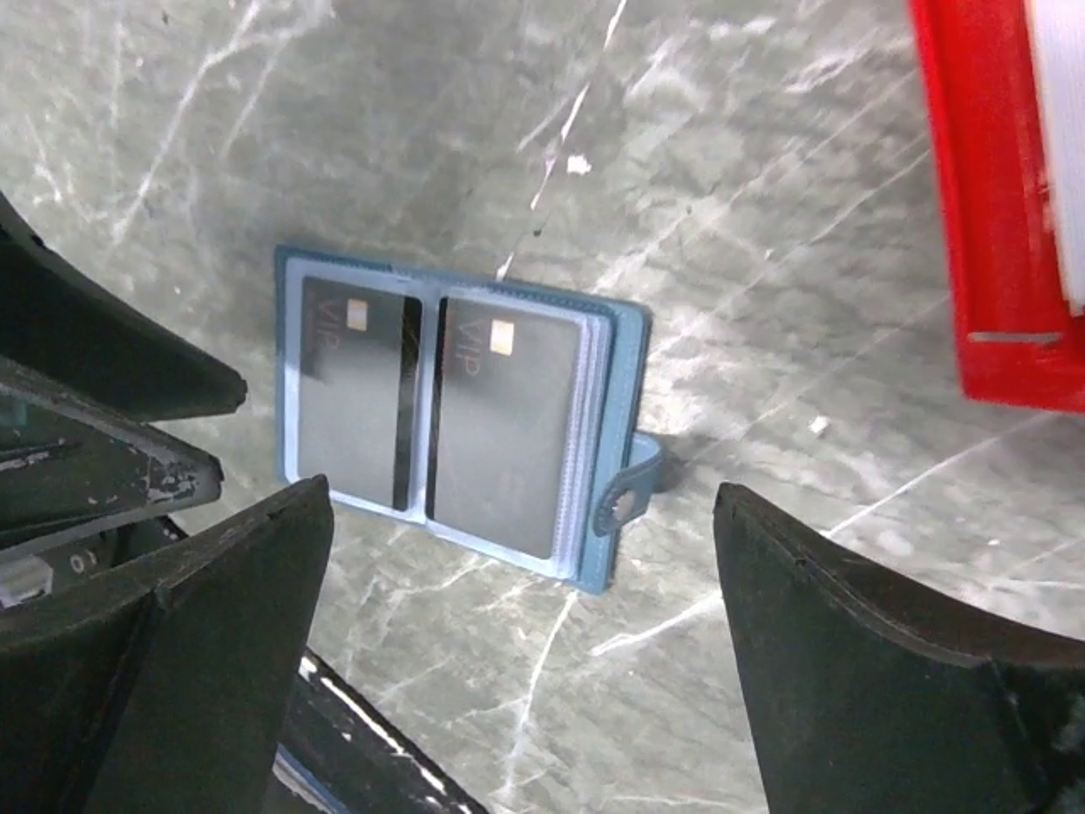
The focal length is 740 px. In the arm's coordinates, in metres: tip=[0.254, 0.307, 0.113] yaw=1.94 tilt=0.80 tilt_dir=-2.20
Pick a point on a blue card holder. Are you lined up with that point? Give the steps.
Blue card holder: pixel (461, 380)
Going straight down, the gripper lands at: (686, 399)
Offset right in the image ≈ -0.077 m
Offset up in the image ≈ 0.002 m
Image right, in the arm's axes = (cos(yaw), sin(yaw)) = (cos(1.94), sin(1.94)) = (-0.361, 0.933)
Image up, in the arm's axes = (-sin(yaw), cos(yaw)) = (-0.933, -0.361)
Move = offset right · image right + offset up · image up = -0.077 · (-0.361, 0.933) + 0.002 · (-0.933, -0.361) = (0.026, -0.073) m
Goal = tip + move = (0.254, 0.307) + (0.026, -0.073) = (0.280, 0.234) m
Distance to move = √(0.026² + (-0.073)²) = 0.077 m
Lined up (within 0.02 m)? 0.077 ≥ 0.02, so no
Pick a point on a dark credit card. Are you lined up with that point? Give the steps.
Dark credit card: pixel (506, 368)
Going straight down, the gripper lands at: (686, 399)
Offset right in the image ≈ -0.059 m
Offset up in the image ≈ 0.008 m
Image right, in the arm's axes = (cos(yaw), sin(yaw)) = (cos(1.94), sin(1.94)) = (-0.361, 0.933)
Image up, in the arm's axes = (-sin(yaw), cos(yaw)) = (-0.933, -0.361)
Move = offset right · image right + offset up · image up = -0.059 · (-0.361, 0.933) + 0.008 · (-0.933, -0.361) = (0.014, -0.058) m
Goal = tip + move = (0.254, 0.307) + (0.014, -0.058) = (0.268, 0.249) m
Distance to move = √(0.014² + (-0.058)²) = 0.060 m
Lined up (within 0.02 m)? 0.060 ≥ 0.02, so no
